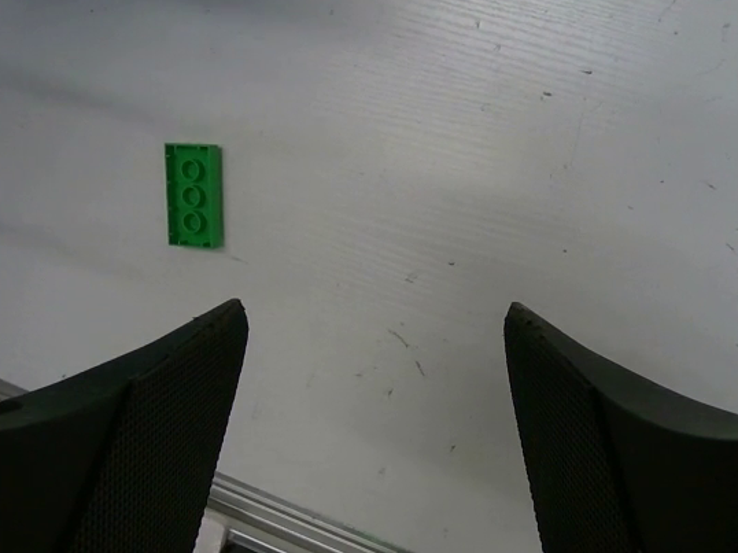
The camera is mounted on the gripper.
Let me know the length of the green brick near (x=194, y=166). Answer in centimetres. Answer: It measures roughly 6.3 centimetres.
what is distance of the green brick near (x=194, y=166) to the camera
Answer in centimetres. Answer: Depth: 33.1 centimetres.
